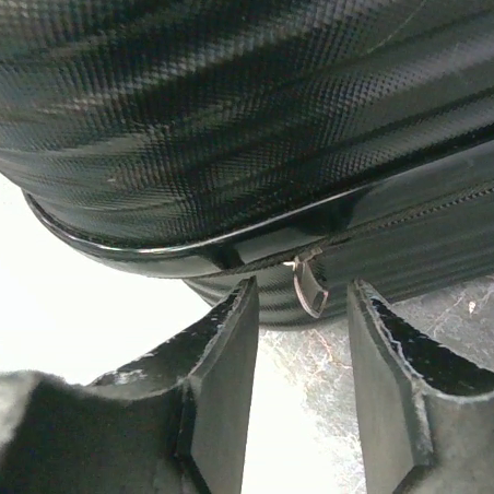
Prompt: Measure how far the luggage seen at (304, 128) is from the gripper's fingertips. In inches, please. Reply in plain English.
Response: The Euclidean distance from the gripper fingertips to the luggage seen at (304, 128) is 2.5 in.

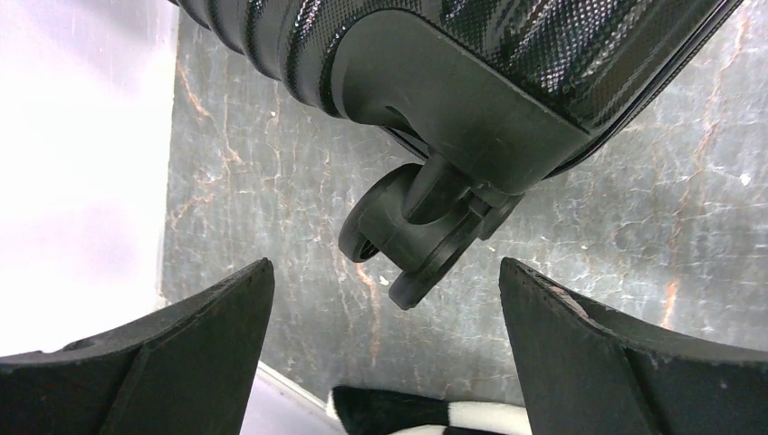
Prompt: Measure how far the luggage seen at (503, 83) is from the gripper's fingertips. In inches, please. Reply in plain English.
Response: The Euclidean distance from the gripper fingertips to the luggage seen at (503, 83) is 3.1 in.

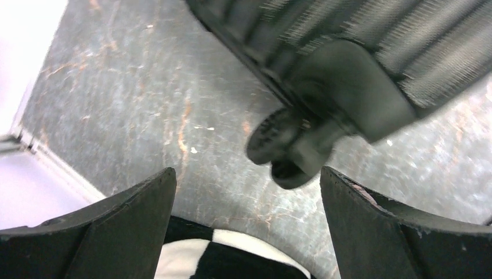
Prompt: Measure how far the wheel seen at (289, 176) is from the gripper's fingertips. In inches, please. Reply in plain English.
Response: The Euclidean distance from the gripper fingertips to the wheel seen at (289, 176) is 2.1 in.

